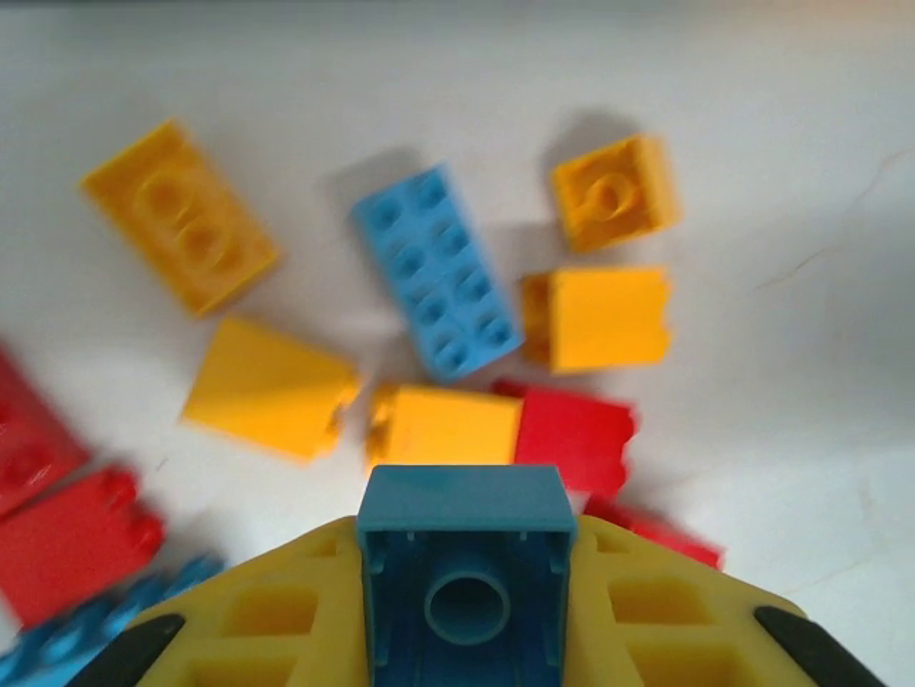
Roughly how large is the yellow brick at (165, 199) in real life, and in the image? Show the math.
Physical size ≈ 4.9 cm
Endpoints: (125, 150), (240, 291)
Apparent size = √((240 - 125)² + (291 - 150)²) = 182 px
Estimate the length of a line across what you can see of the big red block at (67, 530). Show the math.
Physical size ≈ 3.2 cm
Endpoints: (50, 497), (99, 592)
Apparent size = √((99 - 50)² + (592 - 497)²) = 107 px
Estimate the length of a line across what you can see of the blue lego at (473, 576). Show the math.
Physical size ≈ 2.7 cm
Endpoints: (363, 576), (568, 576)
Apparent size = 568 - 363 = 205 px
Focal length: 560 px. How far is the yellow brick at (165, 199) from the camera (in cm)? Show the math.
Distance from the camera = focal length × physical size / apparent size = 560 × 4.9 / 182 = 15.1 cm
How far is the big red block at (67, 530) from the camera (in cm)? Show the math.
Distance from the camera = focal length × physical size / apparent size = 560 × 3.2 / 107 = 16.7 cm
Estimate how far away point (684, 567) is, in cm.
7.3
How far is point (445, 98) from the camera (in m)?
0.195
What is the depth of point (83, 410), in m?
0.176
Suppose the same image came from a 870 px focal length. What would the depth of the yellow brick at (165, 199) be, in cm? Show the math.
Distance from the camera = focal length × physical size / apparent size = 870 × 4.9 / 182 = 23.4 cm
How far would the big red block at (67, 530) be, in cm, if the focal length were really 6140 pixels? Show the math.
Distance from the camera = focal length × physical size / apparent size = 6140 × 3.2 / 107 = 183.6 cm
